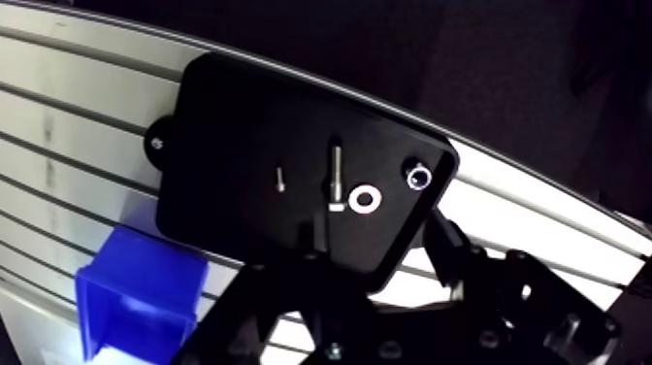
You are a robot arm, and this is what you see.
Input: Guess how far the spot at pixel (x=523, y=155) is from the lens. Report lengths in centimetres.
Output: About 127.5 cm
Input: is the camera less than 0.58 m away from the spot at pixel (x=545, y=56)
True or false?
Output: False
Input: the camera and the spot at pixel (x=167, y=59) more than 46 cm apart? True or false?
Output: False
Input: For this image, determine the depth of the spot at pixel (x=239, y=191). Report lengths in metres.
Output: About 0.279 m
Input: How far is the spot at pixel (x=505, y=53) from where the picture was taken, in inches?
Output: About 42.8 in
